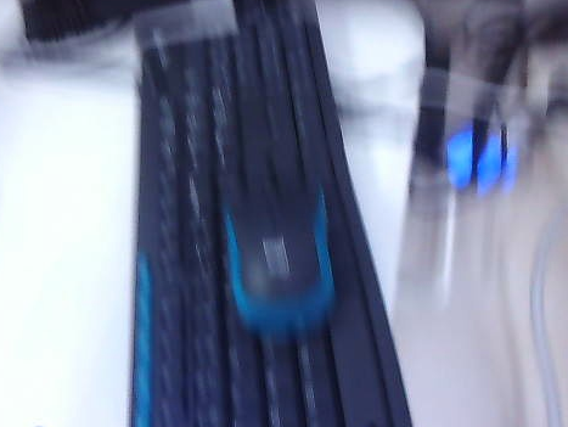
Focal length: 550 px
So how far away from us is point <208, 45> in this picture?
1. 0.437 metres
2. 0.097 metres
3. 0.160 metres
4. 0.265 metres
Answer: 1.
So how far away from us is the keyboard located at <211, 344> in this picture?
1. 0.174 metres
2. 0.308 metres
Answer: 2.
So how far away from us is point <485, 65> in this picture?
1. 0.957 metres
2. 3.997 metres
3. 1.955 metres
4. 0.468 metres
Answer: 4.
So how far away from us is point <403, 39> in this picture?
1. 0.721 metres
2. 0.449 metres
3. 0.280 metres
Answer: 2.
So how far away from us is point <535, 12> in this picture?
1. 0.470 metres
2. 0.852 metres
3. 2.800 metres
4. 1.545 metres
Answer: 1.
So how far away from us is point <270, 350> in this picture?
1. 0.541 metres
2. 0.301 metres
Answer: 2.
